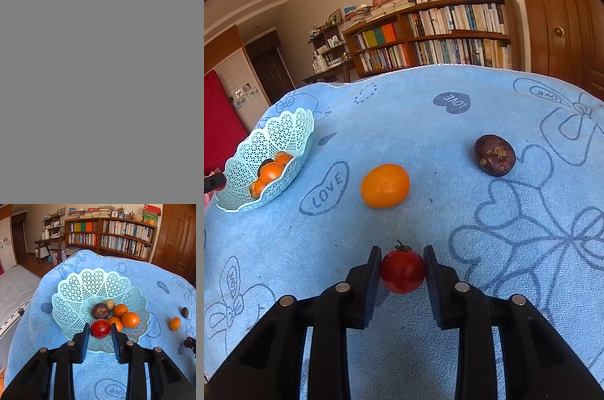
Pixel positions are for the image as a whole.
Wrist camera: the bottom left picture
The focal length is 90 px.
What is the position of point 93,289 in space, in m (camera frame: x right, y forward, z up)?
(-0.014, 0.263, 0.036)

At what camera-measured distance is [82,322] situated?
209 millimetres

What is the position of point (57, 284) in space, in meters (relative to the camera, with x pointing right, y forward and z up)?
(-0.112, 0.234, 0.049)

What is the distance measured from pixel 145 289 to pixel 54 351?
1.116ft

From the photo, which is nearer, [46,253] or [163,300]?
[163,300]

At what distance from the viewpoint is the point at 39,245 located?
1.968 meters

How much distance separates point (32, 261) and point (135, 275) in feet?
11.339

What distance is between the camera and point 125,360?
0.063 metres

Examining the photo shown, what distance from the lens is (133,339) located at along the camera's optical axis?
16.1 centimetres

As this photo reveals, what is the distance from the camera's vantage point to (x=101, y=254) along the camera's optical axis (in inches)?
57.42

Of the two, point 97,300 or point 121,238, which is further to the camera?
point 121,238

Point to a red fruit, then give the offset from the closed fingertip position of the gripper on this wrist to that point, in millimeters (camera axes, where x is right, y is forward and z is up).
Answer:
(100, 328), offset (1, -20, 3)

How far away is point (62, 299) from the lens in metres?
0.197

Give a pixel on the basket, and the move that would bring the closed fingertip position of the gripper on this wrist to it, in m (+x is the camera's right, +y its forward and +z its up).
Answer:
(70, 294), offset (-0.070, 0.092, 0.054)

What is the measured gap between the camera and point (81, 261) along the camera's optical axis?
292 mm

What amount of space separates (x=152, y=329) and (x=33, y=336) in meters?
0.272

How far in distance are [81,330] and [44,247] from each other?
3.101 metres

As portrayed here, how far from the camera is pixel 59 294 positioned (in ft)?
0.630

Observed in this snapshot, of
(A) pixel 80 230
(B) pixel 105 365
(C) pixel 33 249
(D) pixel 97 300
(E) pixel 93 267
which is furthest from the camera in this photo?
(C) pixel 33 249
